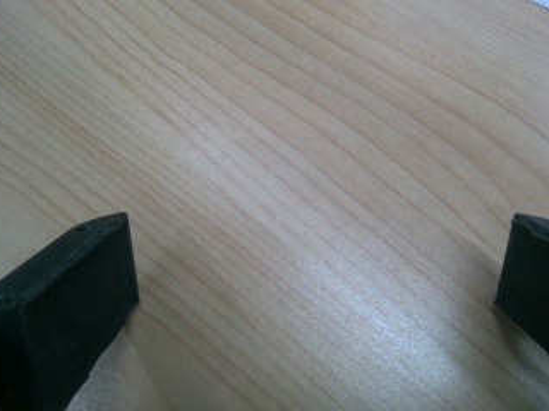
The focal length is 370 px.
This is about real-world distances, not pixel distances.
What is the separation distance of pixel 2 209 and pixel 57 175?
0.018 m

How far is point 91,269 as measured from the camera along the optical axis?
2.73 inches

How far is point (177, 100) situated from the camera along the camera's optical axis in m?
0.128

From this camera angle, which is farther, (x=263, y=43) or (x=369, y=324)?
(x=263, y=43)

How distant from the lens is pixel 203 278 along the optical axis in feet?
0.331

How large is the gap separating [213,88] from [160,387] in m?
0.094

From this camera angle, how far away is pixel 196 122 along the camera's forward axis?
12.3cm

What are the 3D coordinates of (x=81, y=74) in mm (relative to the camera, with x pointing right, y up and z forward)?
(-69, 47, 134)

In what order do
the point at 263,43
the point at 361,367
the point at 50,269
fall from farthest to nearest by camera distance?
1. the point at 263,43
2. the point at 361,367
3. the point at 50,269

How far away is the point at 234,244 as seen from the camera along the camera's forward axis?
105mm

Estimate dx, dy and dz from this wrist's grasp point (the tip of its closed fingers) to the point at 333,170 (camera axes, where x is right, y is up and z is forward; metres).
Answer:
(0.007, 0.017, 0.002)

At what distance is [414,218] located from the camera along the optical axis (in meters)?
0.106

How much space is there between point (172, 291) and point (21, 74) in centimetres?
10.1

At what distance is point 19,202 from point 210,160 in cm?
5.7

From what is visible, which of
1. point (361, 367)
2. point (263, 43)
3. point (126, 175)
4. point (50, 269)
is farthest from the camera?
point (263, 43)

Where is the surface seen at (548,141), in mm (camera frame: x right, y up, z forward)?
(87, 21, 116)

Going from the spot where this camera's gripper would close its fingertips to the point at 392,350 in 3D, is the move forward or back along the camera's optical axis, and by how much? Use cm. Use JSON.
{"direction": "back", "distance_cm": 2.0}

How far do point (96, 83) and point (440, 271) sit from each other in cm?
12.8

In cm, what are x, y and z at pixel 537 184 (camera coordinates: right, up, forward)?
(7.9, 0.6, 11.0)

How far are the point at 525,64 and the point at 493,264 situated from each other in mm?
80

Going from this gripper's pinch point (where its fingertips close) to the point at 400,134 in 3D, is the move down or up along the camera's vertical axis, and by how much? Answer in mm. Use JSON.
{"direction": "up", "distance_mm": 29}

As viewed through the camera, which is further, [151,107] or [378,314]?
[151,107]

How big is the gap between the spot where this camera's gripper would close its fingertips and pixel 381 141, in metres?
0.036

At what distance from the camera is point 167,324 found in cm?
9.6

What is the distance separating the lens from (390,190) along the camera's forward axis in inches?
4.35

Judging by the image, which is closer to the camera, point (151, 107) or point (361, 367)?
point (361, 367)

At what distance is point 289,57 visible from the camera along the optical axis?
0.135 meters
